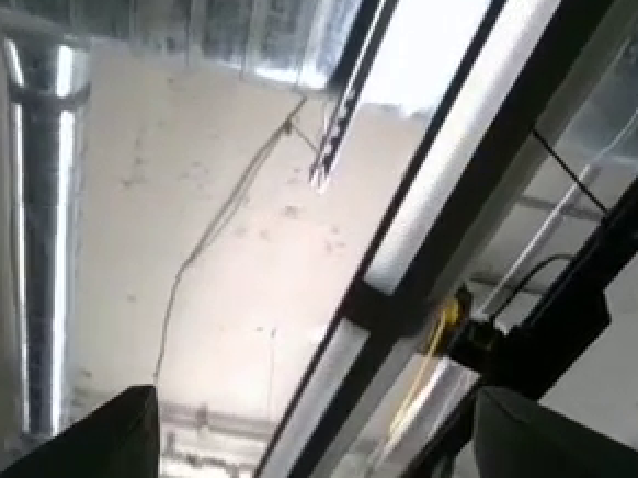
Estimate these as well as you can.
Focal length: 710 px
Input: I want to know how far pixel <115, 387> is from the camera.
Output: About 3305 millimeters from the camera.
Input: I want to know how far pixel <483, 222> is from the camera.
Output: About 1366 millimeters from the camera.
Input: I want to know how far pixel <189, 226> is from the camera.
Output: About 2610 millimeters from the camera.
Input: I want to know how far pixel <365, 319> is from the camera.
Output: About 1597 millimeters from the camera.
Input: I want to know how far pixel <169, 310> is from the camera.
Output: About 2925 millimeters from the camera.
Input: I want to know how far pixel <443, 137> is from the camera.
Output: About 1288 millimeters from the camera.
